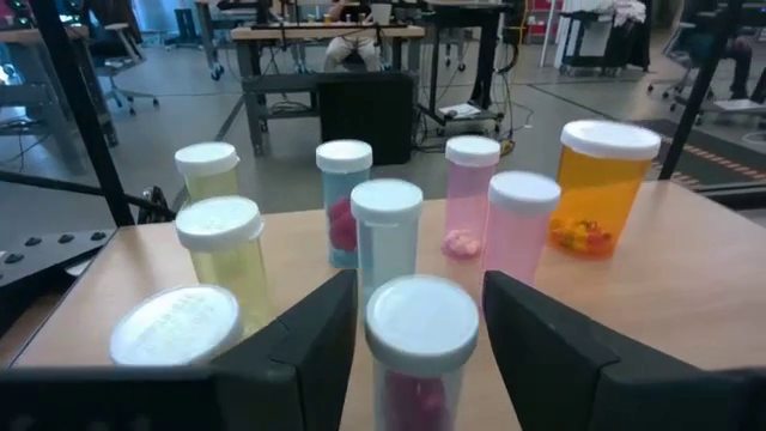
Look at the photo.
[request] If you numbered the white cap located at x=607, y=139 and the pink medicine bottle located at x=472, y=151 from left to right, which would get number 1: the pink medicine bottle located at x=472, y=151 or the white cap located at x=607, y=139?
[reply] The pink medicine bottle.
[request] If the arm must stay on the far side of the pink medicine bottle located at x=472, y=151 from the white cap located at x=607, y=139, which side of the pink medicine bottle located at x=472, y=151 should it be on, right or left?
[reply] Left.
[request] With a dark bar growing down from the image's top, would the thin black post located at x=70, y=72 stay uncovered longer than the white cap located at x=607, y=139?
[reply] No.
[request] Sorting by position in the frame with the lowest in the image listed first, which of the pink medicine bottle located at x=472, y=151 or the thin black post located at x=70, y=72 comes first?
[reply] The pink medicine bottle.
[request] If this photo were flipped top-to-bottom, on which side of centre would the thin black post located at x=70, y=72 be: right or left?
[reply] Left.
